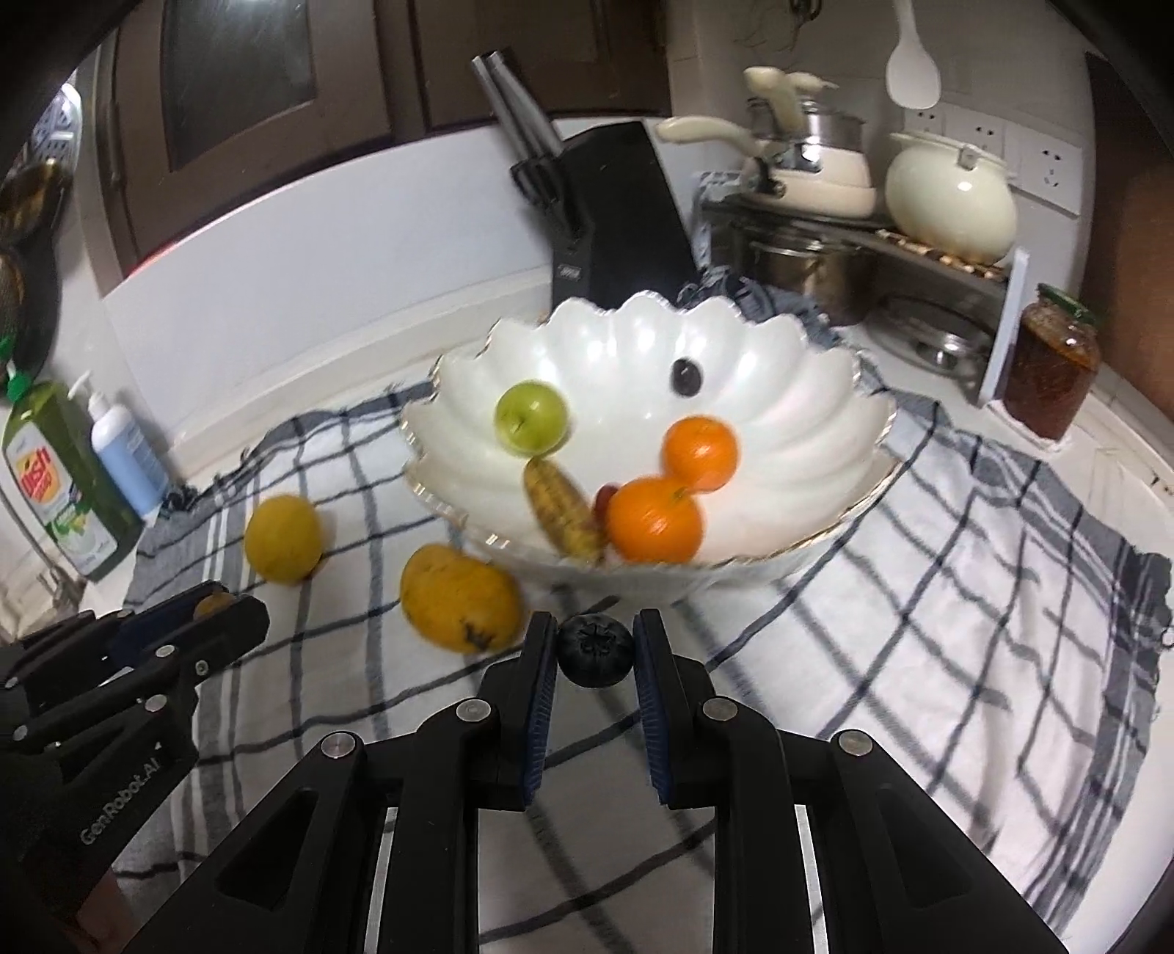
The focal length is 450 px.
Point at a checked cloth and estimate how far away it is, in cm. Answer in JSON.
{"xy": [963, 614], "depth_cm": 18.4}
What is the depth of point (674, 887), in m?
0.122
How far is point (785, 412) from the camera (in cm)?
29.8
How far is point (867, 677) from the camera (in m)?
0.174
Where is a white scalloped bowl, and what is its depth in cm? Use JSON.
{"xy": [813, 465], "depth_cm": 25.6}
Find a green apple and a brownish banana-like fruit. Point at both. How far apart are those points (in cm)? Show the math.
Green apple: pixel (532, 415), depth ≈ 27.8 cm
Brownish banana-like fruit: pixel (564, 514), depth ≈ 21.6 cm
Offset across the image ≈ 6.5 cm
Depth offset = 27.8 - 21.6 = 6.2 cm
Distance = √(offset across the image² + depth offset²) = √(6.5² + 6.2²) = 9.0 cm
